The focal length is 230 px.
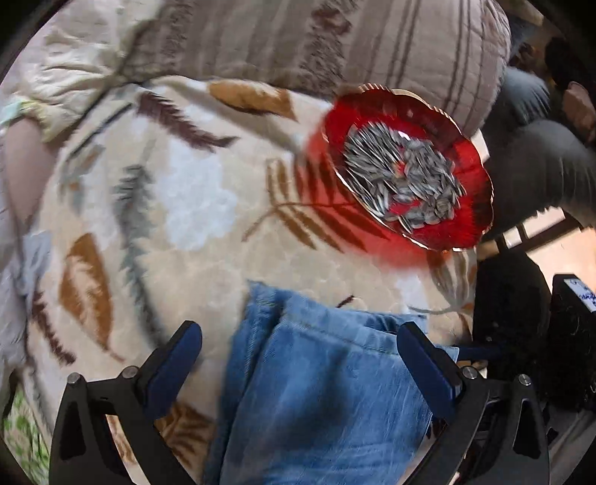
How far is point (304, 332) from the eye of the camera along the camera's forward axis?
13.8 centimetres

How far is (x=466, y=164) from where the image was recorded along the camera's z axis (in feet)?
0.734

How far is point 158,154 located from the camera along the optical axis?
226mm

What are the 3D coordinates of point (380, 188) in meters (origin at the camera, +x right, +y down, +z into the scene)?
(0.083, -0.055, 0.220)

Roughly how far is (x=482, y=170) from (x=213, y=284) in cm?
32.1

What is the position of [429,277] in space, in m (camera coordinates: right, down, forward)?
(0.128, 0.032, 0.197)

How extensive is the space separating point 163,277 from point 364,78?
1.025 ft

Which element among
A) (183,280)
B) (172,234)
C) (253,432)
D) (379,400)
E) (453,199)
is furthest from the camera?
(453,199)

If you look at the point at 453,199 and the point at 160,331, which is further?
the point at 453,199

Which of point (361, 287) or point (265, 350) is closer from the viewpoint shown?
point (265, 350)

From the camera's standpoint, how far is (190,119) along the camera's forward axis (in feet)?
0.814

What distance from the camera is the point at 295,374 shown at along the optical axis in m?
0.128

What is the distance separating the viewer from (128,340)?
156 mm

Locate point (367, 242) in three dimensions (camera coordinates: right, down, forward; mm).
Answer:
(62, -1, 202)

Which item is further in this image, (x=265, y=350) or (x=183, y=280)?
(x=183, y=280)

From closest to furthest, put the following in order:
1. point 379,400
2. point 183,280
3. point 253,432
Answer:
1. point 253,432
2. point 379,400
3. point 183,280

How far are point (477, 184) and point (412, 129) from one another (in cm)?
10.7

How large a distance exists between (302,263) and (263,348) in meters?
0.085

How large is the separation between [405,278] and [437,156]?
17.1 centimetres

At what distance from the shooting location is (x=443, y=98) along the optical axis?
8.31 inches

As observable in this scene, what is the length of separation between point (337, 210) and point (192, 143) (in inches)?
7.21

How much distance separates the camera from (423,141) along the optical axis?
249 millimetres

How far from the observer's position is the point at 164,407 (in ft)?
0.197
